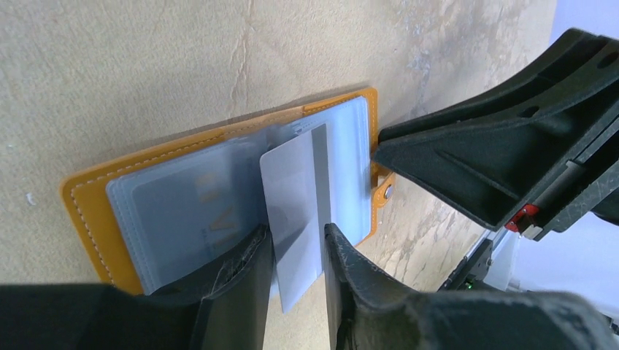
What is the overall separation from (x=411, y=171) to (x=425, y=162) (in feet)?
0.03

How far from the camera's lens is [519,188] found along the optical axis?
16.3cm

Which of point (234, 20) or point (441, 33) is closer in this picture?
point (234, 20)

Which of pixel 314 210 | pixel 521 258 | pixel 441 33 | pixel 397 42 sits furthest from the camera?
pixel 521 258

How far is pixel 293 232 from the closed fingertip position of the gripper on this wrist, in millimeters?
12

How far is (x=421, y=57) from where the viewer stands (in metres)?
0.22

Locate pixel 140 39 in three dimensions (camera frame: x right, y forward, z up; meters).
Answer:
(-0.057, 0.102, 0.045)

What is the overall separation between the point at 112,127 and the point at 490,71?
336 mm

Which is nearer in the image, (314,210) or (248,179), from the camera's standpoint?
(248,179)

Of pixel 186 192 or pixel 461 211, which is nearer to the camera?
pixel 186 192

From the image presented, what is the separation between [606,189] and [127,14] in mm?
207

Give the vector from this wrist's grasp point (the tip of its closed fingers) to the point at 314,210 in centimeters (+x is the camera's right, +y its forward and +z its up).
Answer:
(0.8, 2.0, 0.8)

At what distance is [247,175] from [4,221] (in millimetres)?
80

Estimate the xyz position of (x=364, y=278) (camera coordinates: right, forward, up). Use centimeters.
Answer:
(1.3, 8.3, -2.6)

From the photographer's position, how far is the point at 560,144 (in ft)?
0.48

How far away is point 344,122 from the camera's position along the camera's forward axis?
17.2 cm

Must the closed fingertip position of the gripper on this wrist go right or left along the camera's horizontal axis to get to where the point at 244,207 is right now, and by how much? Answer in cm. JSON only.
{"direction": "left", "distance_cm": 2.4}

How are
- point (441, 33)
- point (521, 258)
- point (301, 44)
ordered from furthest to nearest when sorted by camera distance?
1. point (521, 258)
2. point (441, 33)
3. point (301, 44)

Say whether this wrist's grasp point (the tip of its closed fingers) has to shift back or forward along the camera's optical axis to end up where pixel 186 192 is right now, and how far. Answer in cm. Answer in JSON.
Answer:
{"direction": "back", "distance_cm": 2.6}

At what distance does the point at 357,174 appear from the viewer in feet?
0.63

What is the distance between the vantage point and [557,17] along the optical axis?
438 millimetres

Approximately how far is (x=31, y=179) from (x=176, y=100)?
0.05 metres

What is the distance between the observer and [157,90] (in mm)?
110

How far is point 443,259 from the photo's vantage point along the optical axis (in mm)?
371

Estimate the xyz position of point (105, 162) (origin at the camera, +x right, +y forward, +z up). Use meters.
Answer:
(-0.070, 0.104, 0.005)

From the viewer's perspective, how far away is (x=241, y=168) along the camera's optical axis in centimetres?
13.8

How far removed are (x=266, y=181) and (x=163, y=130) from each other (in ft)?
0.15
